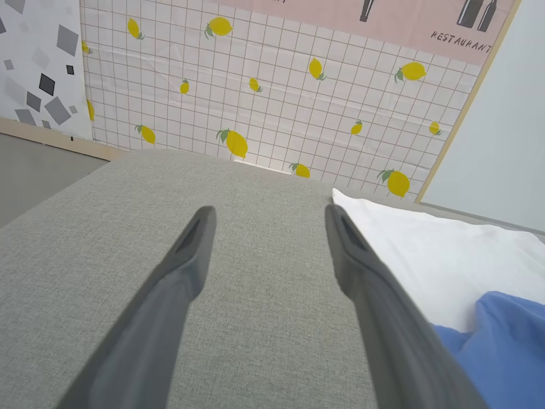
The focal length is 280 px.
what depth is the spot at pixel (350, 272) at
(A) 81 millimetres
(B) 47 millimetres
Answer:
A
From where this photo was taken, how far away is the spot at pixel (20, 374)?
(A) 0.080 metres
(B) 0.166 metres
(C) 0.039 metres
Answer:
B
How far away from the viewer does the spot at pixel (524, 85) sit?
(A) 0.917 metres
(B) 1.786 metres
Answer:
A
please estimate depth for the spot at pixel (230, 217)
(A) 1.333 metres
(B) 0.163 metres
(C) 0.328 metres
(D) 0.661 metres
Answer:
C
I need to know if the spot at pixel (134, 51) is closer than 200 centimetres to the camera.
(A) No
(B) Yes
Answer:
B
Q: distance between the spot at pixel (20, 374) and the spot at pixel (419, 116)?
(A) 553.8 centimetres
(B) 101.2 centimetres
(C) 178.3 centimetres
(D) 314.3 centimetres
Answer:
B
